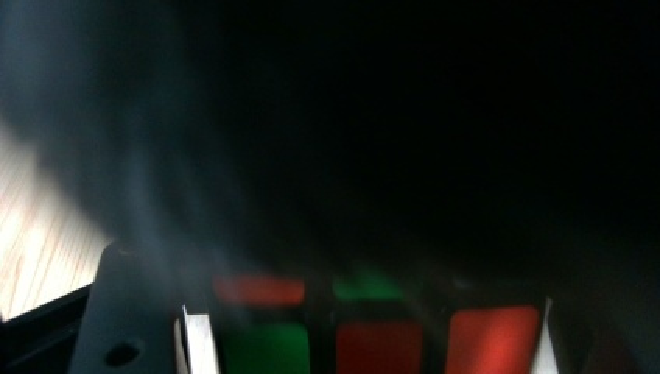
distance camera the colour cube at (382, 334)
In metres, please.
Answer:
I'd estimate 0.059m.
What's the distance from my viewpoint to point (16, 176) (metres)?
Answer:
Approximately 0.233m.
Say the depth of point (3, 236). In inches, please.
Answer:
8.5in.
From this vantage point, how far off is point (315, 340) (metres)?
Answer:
0.060m, roughly.
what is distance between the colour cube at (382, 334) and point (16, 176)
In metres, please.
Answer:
roughly 0.288m
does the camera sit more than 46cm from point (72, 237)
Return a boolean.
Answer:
False
